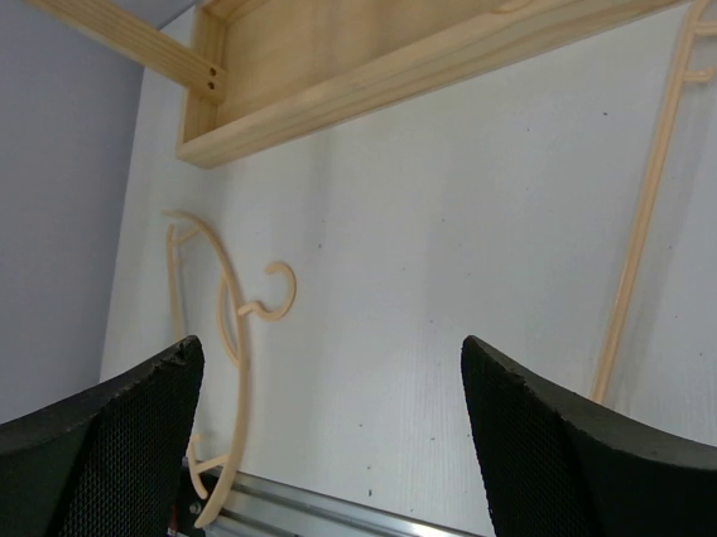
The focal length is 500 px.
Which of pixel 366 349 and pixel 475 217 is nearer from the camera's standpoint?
pixel 475 217

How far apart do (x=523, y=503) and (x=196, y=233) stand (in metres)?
0.64

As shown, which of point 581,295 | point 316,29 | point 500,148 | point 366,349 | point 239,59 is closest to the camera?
point 581,295

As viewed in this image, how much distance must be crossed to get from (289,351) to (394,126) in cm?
25.2

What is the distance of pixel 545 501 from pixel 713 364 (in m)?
0.28

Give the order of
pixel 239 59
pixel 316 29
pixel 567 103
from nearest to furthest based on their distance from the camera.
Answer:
pixel 567 103
pixel 316 29
pixel 239 59

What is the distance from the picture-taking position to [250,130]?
1.874 feet

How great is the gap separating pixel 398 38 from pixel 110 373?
636 mm

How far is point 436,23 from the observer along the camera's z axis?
1.564 feet

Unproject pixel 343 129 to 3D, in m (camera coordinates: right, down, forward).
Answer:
(-0.016, -0.149, 0.532)

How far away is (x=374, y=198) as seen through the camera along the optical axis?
48.7 centimetres

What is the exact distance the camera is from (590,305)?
1.132 feet

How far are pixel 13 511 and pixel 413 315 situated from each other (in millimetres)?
384

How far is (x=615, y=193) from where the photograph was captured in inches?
13.76

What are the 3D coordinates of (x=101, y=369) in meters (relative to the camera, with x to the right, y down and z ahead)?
(-0.417, 0.165, 0.782)

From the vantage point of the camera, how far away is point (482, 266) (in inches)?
15.81

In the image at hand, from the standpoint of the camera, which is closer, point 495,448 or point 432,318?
point 495,448

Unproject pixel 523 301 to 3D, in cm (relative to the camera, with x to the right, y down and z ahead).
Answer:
(12.4, 2.5, 37.5)

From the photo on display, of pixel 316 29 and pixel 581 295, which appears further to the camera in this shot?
pixel 316 29

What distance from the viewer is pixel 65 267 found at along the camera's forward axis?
2.688 ft

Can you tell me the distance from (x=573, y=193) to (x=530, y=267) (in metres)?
0.06

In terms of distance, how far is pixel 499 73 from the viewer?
427 mm

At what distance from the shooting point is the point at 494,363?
0.12m
